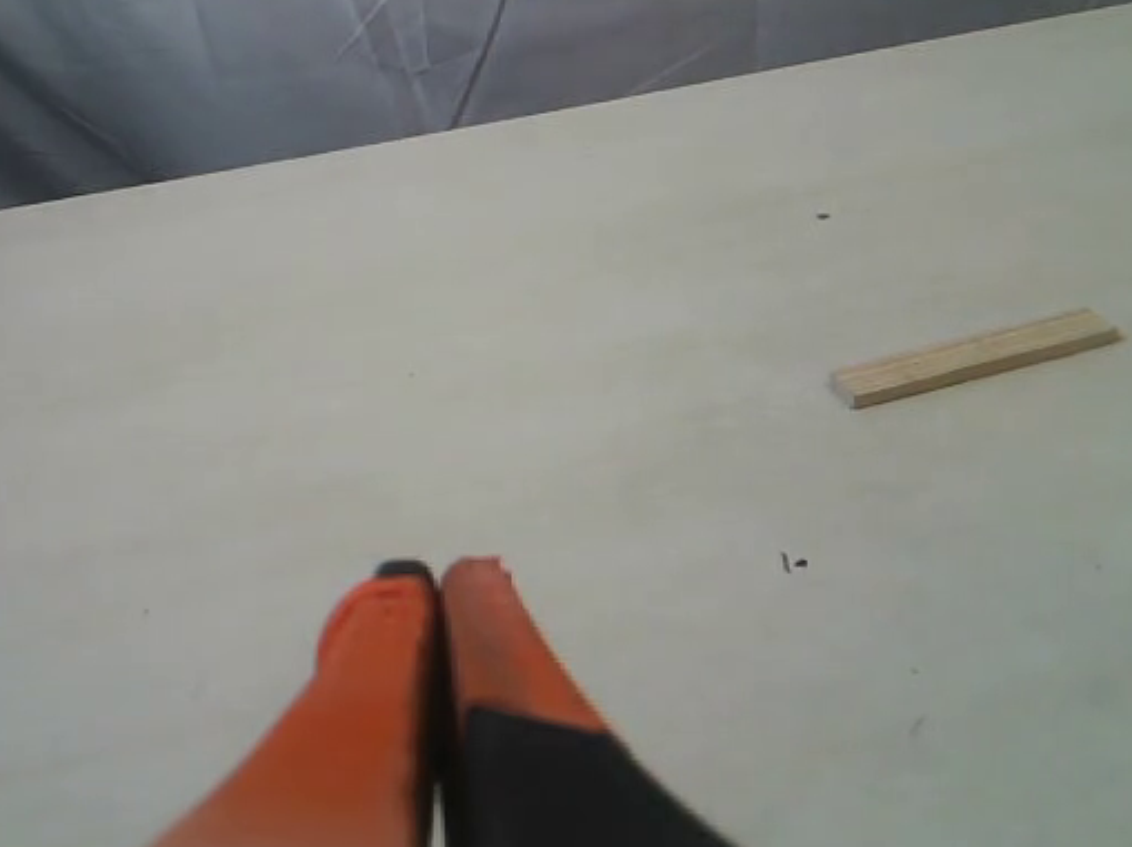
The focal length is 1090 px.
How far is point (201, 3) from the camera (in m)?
0.769
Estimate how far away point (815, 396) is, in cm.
42.3
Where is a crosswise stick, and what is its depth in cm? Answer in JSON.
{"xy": [975, 356], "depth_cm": 42.1}
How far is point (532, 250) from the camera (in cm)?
54.6
